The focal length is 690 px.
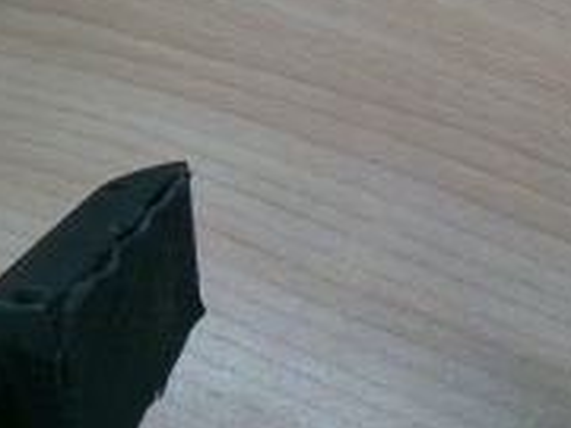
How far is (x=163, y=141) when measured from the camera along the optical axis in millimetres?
169

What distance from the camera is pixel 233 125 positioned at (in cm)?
17.0

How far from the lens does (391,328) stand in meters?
0.140

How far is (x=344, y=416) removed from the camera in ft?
0.434

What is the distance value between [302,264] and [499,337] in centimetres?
4.3

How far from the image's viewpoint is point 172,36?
18.7 cm

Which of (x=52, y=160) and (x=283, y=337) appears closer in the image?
(x=283, y=337)

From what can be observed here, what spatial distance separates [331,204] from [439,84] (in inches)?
1.78

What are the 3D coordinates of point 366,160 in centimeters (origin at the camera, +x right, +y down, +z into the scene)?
(1.9, -1.3, 16.1)

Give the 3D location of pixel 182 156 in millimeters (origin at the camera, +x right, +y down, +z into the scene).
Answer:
(-23, -14, 166)

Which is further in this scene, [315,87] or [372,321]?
[315,87]

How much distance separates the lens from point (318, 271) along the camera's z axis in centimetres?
14.8

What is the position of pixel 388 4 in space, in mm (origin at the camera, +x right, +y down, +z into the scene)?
(29, -59, 188)

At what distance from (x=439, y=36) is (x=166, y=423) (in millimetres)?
115

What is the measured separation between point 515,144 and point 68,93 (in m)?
0.111

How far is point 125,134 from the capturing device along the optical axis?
0.560 ft

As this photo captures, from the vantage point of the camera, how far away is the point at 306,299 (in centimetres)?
14.5

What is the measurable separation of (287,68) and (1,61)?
72 millimetres

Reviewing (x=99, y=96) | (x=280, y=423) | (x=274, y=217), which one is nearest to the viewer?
(x=280, y=423)

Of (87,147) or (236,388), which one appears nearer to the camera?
(236,388)

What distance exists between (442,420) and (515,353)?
2.0cm

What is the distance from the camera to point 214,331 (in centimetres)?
14.3

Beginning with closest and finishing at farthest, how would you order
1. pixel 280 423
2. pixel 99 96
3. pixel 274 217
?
pixel 280 423 → pixel 274 217 → pixel 99 96
